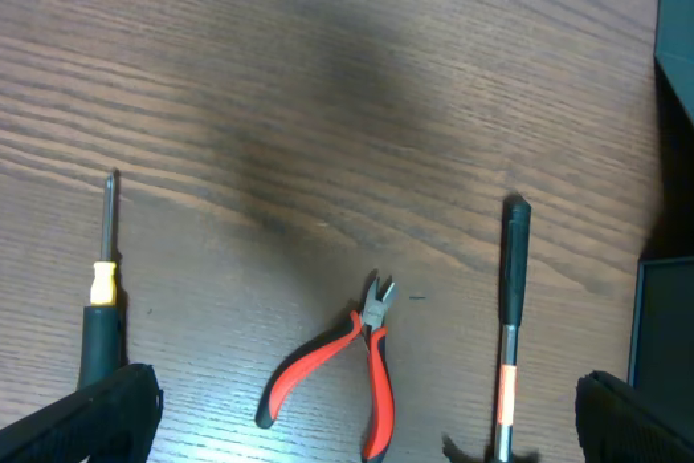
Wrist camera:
With a horizontal ruler's zero at the left edge of the photo, which has the larger reading, the hammer at x=510, y=330 or the yellow-and-black screwdriver at x=101, y=299?
A. the yellow-and-black screwdriver
B. the hammer
Answer: B
To shrink the gap between the hammer at x=510, y=330 and the yellow-and-black screwdriver at x=101, y=299, which way in the picture should the hammer at x=510, y=330 be slid, right or left?
A. left
B. right
Answer: A
